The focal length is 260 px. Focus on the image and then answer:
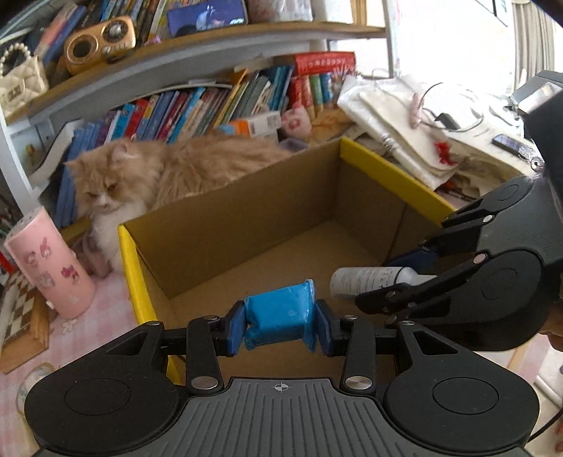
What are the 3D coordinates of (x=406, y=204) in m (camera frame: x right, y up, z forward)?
(0.115, 0.035, 0.226)

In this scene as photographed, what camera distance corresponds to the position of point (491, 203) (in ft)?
0.439

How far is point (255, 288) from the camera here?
0.282m

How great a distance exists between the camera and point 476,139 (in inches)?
13.99

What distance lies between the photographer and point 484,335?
0.250 ft

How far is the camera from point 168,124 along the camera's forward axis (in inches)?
18.90

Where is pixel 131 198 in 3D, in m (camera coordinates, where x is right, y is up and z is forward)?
(-0.225, 0.064, 0.340)

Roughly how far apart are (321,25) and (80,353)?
2.479 feet

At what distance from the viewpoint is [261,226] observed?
0.273 metres

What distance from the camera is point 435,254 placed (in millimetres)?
173

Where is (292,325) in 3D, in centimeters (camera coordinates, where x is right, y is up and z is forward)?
(0.5, -4.2, 12.7)

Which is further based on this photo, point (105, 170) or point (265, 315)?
point (105, 170)

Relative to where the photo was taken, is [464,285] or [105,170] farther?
[105,170]

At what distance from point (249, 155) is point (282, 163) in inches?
5.28

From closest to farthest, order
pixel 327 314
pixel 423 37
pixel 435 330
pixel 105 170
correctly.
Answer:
pixel 435 330, pixel 327 314, pixel 105 170, pixel 423 37

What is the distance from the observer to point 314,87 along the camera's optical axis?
657 mm

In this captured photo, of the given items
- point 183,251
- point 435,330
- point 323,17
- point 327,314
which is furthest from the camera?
point 323,17

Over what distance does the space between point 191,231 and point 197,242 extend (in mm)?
15

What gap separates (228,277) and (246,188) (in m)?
0.109

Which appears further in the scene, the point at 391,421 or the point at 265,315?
the point at 265,315

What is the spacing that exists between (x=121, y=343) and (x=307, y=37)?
2.486 feet

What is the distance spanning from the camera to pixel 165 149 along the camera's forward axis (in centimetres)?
37.7

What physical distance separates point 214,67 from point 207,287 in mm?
606
